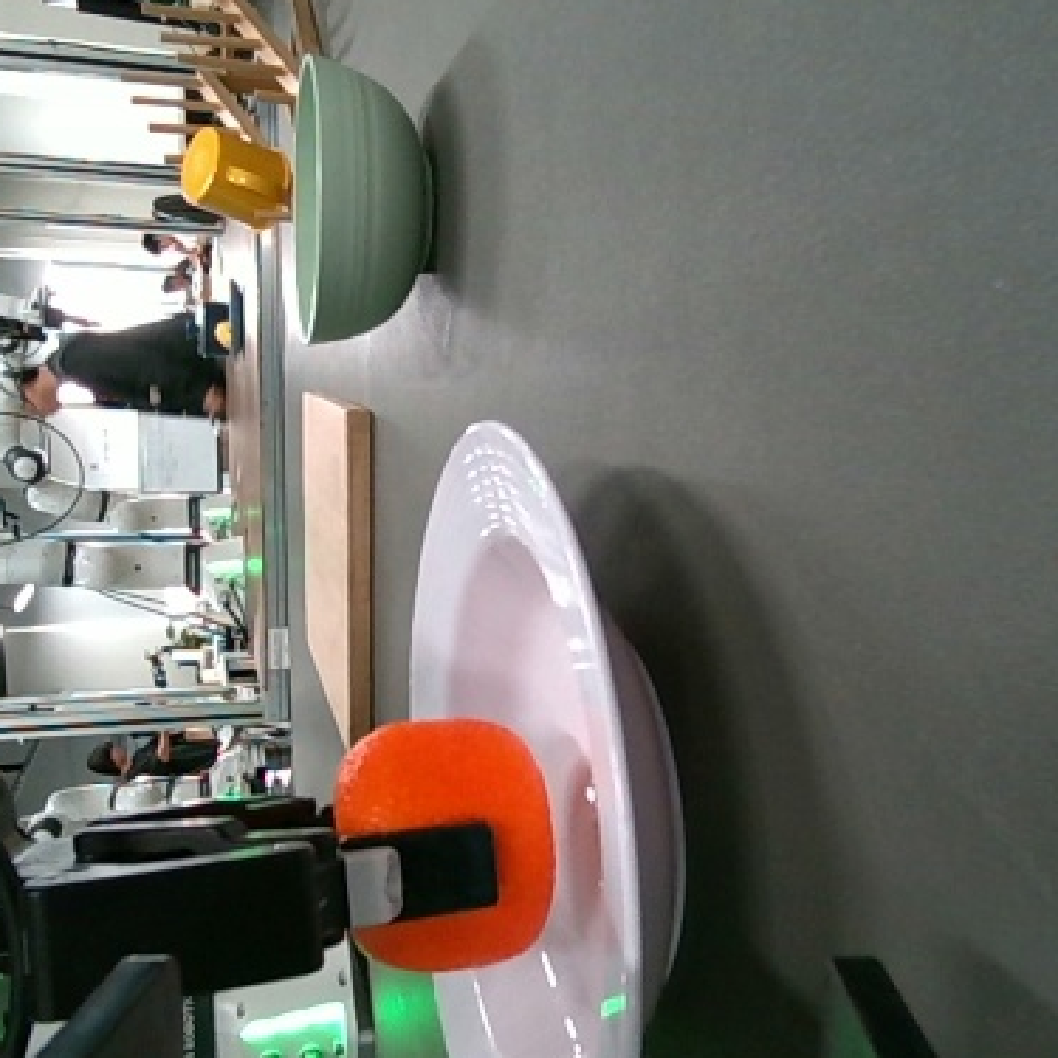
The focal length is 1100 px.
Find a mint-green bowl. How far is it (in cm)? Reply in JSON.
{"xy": [359, 156], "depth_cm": 47.2}
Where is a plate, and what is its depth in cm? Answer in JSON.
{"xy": [517, 644], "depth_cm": 34.6}
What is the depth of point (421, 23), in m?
0.531
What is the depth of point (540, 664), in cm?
34.0
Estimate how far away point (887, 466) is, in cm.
18.2
